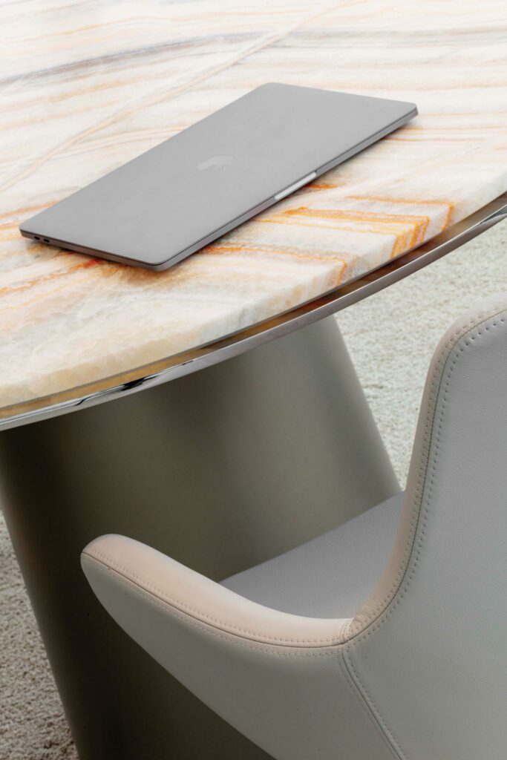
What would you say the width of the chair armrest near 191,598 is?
2.8 inches.

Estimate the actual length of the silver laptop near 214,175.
13.8 inches.

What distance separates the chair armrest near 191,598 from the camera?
45.3 inches.

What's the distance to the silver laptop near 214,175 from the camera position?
48.6 inches.

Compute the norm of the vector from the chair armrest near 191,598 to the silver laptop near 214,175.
14.1 inches.

